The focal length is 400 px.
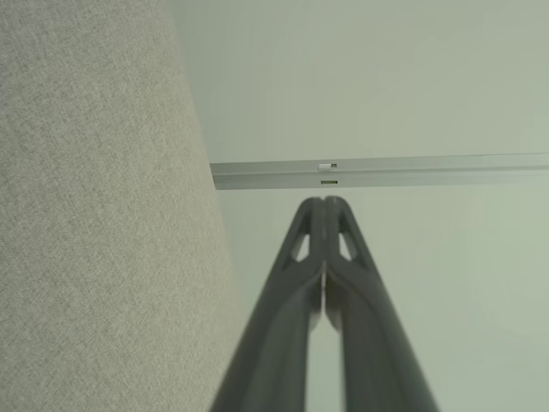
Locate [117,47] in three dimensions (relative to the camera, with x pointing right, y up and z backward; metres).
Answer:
(-0.102, 0.104, -0.265)

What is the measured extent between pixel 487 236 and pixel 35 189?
80.7cm

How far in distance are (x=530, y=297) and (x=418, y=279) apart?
0.257 m

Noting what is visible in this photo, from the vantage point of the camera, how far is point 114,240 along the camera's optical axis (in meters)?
0.258

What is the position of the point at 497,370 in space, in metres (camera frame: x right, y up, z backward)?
(0.587, -0.434, -1.009)

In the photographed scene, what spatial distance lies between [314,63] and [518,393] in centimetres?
105.0

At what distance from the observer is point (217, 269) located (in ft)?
1.524

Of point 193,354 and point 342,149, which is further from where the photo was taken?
point 342,149

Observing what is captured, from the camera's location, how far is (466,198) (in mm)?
741

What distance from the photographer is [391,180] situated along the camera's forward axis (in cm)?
74.9

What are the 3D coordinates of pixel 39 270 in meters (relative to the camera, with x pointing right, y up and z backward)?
(-0.110, -0.030, -0.198)

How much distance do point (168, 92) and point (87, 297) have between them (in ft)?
0.618

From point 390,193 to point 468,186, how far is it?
14.8 centimetres

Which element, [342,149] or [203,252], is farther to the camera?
[342,149]

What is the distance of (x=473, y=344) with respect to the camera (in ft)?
3.180

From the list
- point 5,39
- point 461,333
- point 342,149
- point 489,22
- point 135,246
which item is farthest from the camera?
point 461,333

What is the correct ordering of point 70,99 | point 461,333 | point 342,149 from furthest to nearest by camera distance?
point 461,333 > point 342,149 > point 70,99

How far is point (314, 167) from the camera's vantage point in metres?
0.779

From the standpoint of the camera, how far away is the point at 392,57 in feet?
2.035

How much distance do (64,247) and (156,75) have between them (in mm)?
168

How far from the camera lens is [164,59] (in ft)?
1.124

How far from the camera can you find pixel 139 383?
28.1cm
